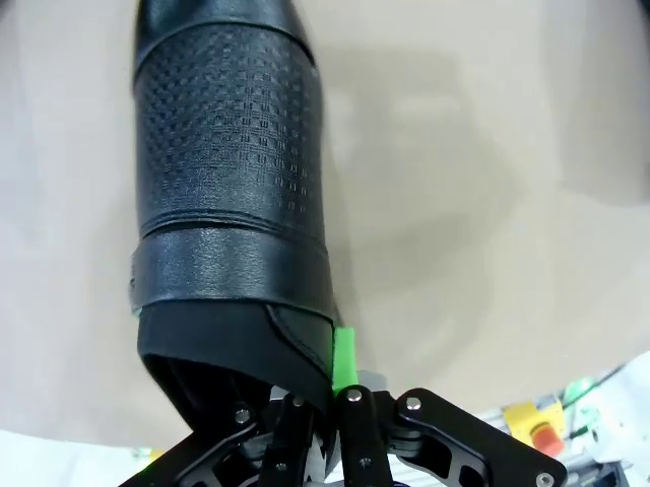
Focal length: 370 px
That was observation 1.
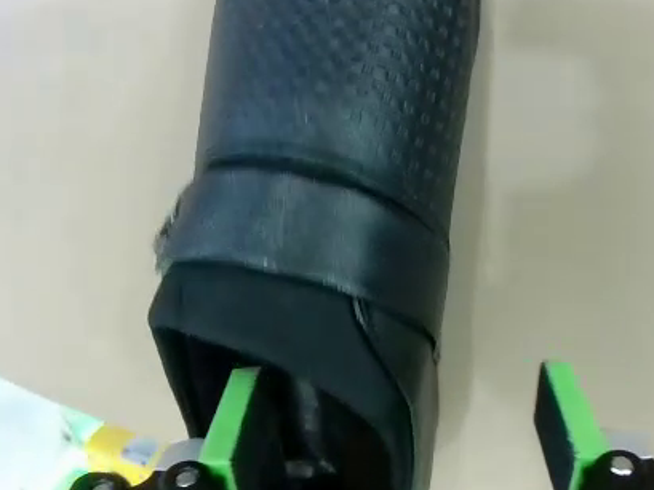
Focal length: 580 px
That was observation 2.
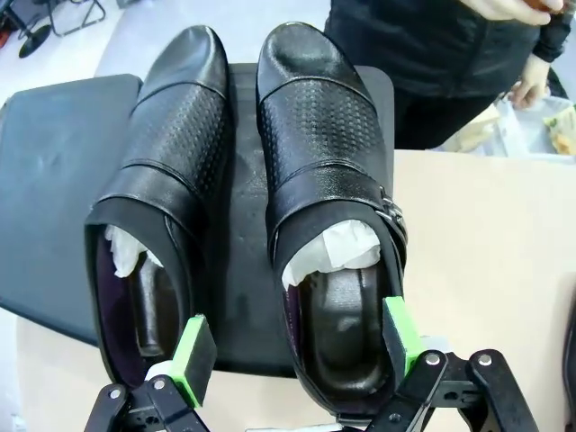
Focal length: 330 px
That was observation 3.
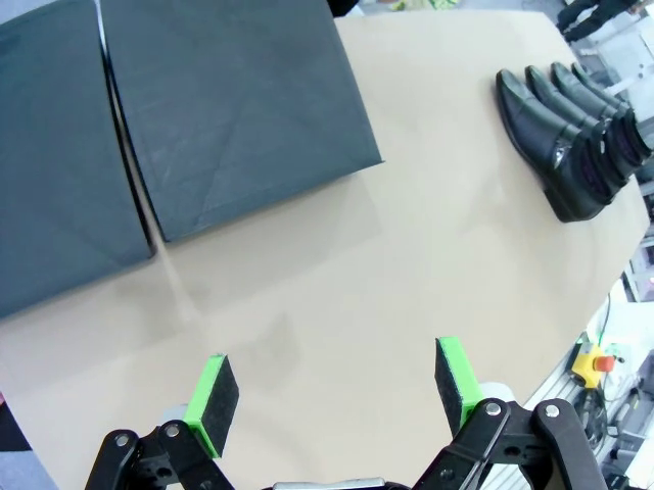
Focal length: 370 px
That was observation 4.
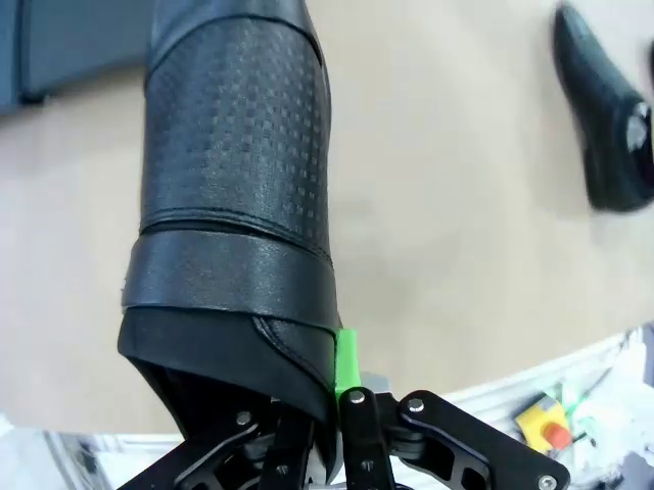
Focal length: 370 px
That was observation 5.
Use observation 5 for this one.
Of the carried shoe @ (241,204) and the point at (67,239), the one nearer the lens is the carried shoe @ (241,204).
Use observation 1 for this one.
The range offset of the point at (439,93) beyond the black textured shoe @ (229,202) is 0.064m.
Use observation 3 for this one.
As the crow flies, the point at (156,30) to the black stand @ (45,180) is 1.861m.
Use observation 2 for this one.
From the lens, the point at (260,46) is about 0.142m away.
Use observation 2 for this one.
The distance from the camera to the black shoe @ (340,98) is 0.133m.
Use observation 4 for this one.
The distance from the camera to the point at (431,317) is 0.414m.
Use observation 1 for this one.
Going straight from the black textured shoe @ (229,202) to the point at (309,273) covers 0.032m.
